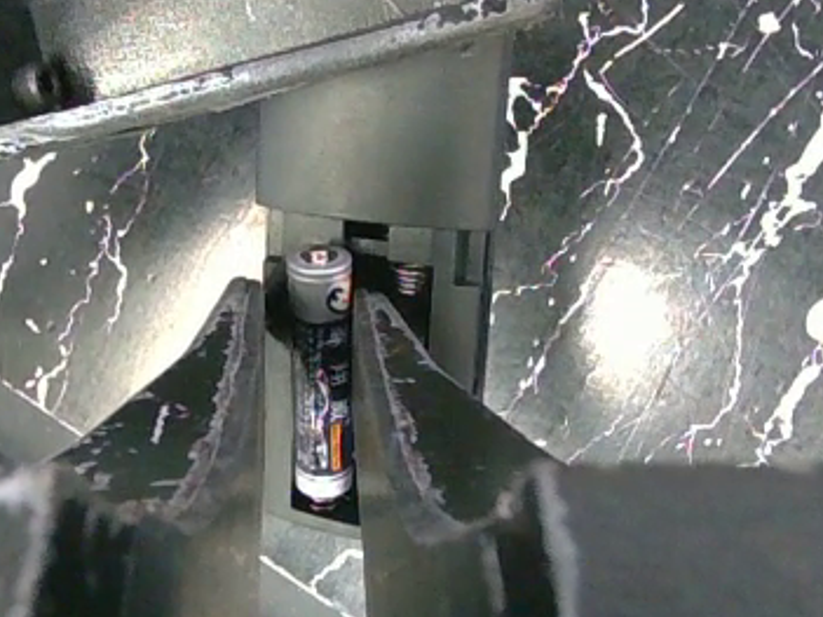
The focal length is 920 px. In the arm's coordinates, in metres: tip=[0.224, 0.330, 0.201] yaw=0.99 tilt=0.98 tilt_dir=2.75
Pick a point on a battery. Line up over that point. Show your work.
Battery: at (320, 273)
Going straight down, the gripper lands at: (321, 319)
Gap right in the image ≈ 0.002 m
Gap up in the image ≈ 0.007 m
Image right, in the arm's axes = (cos(yaw), sin(yaw)) = (cos(0.99), sin(0.99)) = (0.549, 0.836)
Image up, in the arm's axes = (-sin(yaw), cos(yaw)) = (-0.836, 0.549)
Move = gap right * image right + gap up * image up = 0.002 * (0.549, 0.836) + 0.007 * (-0.836, 0.549) = (-0.005, 0.006) m
Goal = tip + move = (0.224, 0.330) + (-0.005, 0.006) = (0.219, 0.336) m
Distance to move = sqrt((-0.005)^2 + 0.006^2) = 0.008 m
Already lined up (within 0.02 m)? 0.008 < 0.02, so yes
